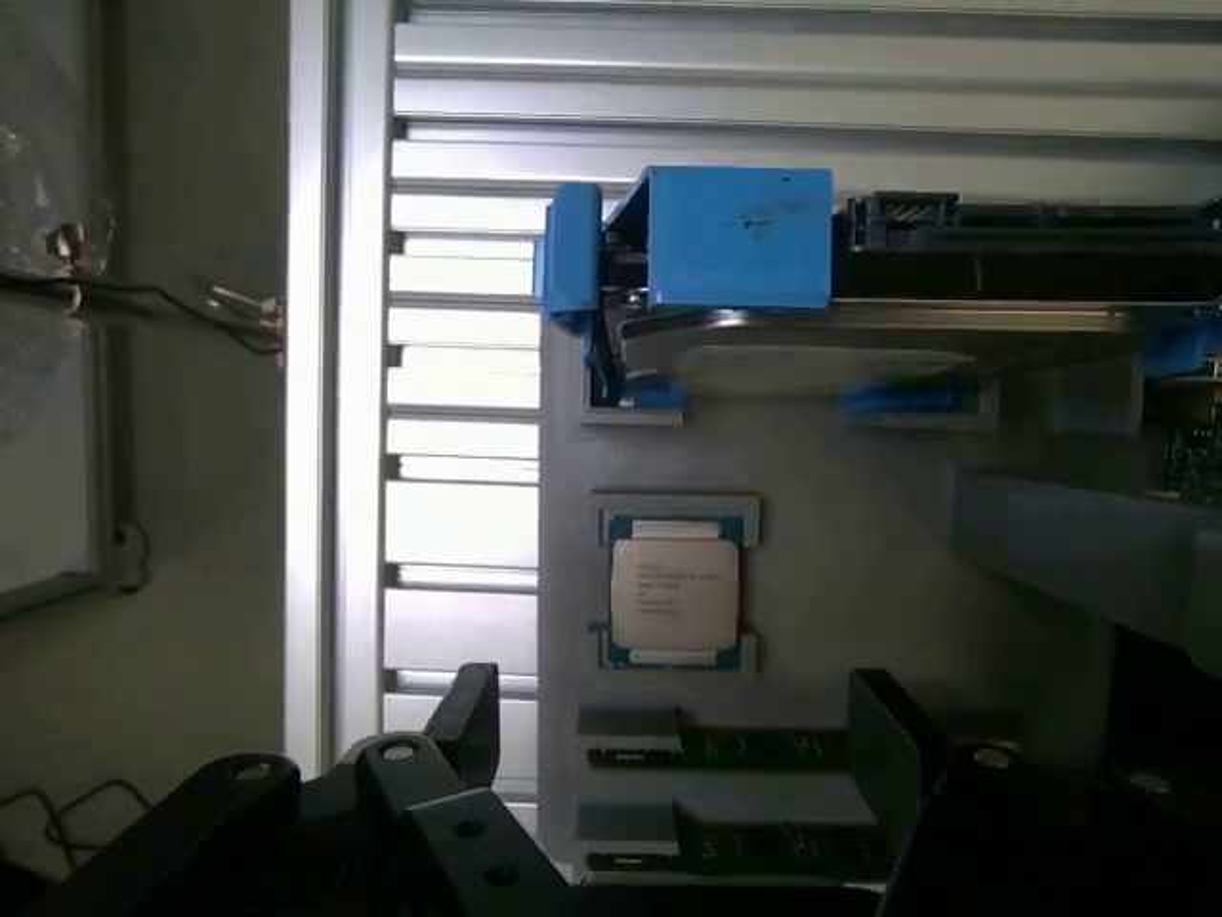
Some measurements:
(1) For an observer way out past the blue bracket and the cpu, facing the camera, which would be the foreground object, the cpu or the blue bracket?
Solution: The cpu.
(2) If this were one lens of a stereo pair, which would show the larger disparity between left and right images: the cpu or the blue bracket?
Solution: The blue bracket.
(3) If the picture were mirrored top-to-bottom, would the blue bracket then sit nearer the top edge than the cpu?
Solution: No.
